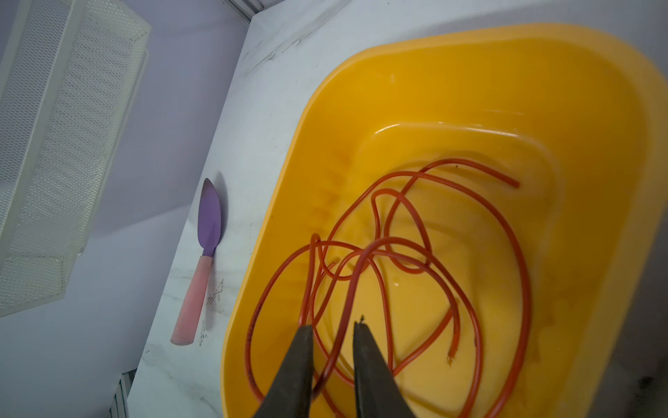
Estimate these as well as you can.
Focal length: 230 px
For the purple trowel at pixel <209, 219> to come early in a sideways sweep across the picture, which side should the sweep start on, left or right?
left

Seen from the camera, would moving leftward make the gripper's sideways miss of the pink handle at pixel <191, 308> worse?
no

